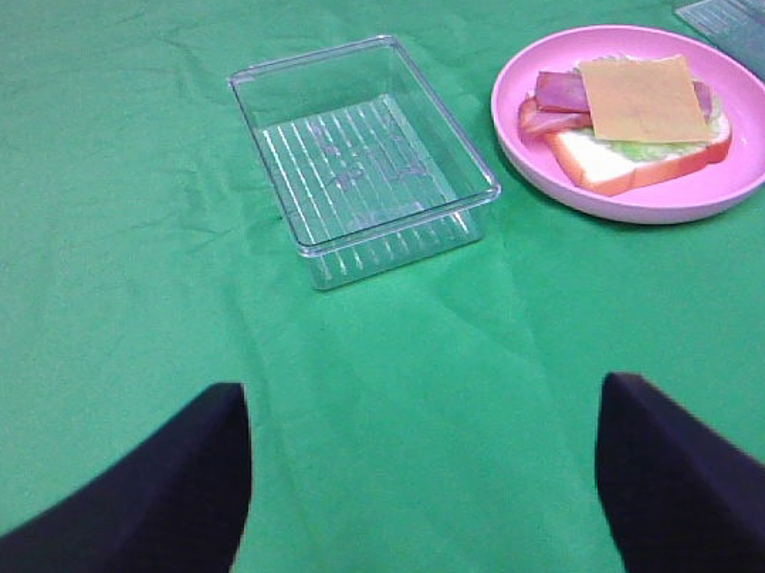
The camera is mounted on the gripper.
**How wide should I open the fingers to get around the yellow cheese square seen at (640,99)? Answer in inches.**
About 3.1 inches

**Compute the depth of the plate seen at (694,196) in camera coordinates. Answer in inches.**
About 19.5 inches

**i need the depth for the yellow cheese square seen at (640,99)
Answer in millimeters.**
About 520 millimeters

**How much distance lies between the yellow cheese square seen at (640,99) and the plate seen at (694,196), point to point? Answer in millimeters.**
About 83 millimeters

